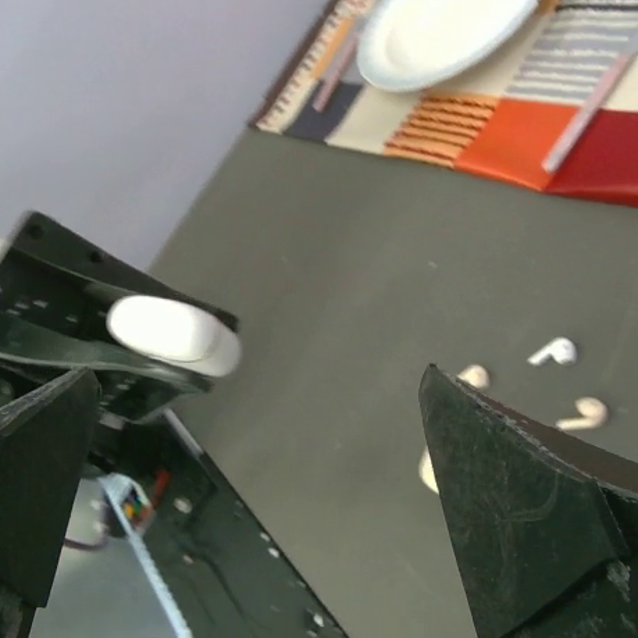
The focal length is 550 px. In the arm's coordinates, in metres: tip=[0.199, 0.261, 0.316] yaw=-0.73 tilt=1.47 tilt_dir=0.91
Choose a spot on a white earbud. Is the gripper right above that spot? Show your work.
White earbud: pixel (560, 349)
Where the gripper would land: (538, 543)
Error right in the image ~ 0.050 m
Error up in the image ~ 0.123 m
Image right, in the arm's axes = (cos(yaw), sin(yaw)) = (cos(-0.73), sin(-0.73)) = (0.745, -0.667)
Image up, in the arm's axes = (-sin(yaw), cos(yaw)) = (0.667, 0.745)
Move = error right * image right + error up * image up = 0.050 * (0.745, -0.667) + 0.123 * (0.667, 0.745) = (0.119, 0.058) m
Target = tip + move = (0.199, 0.261) + (0.119, 0.058) = (0.318, 0.319) m
Distance to move = sqrt(0.119**2 + 0.058**2) = 0.132 m
Lined up (within 0.02 m)? 0.132 >= 0.02, so no
